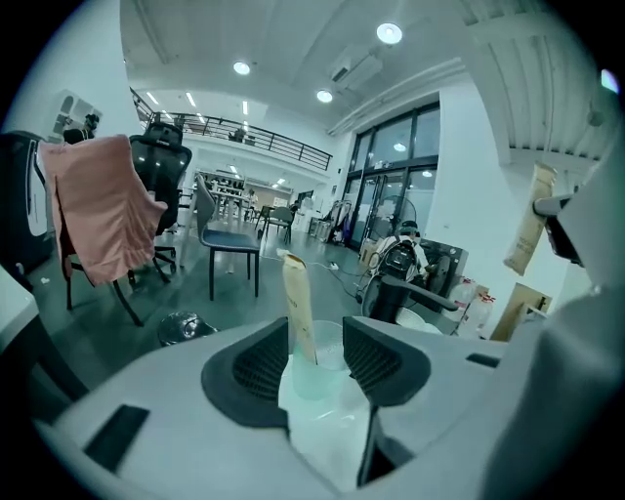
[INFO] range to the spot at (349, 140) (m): 4.8
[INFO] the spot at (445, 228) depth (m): 2.0
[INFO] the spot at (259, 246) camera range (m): 1.0
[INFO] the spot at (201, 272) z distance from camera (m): 1.2
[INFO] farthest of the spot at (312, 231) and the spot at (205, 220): spot at (312, 231)
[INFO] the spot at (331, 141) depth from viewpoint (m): 5.6
